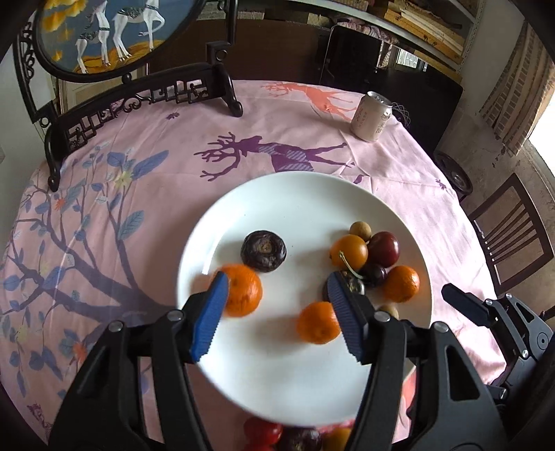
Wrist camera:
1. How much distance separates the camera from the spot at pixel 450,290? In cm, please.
approx. 13 centimetres
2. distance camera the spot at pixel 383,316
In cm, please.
approx. 7 centimetres
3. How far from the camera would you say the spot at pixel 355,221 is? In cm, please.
approx. 24 centimetres
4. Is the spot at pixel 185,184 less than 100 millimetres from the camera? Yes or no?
no
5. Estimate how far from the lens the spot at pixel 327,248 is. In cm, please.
approx. 22 centimetres
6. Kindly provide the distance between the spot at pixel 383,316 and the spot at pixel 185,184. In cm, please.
approx. 25 centimetres
